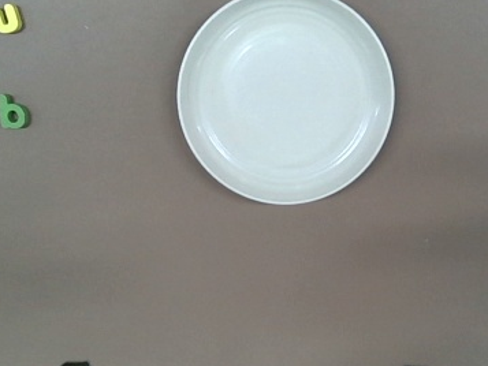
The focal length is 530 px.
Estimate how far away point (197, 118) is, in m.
0.501
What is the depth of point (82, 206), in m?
0.537
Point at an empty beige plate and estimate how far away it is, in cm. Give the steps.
Position in the image: (286, 94)
Edges: (177, 96), (395, 96)
Size in pixels = 395 - 177 = 218 px
Physical size ≈ 20.1 cm
Depth = focal length × physical size / size in pixels = 530 × 20.1 / 218 = 48.9 cm
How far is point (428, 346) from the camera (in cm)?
57.7
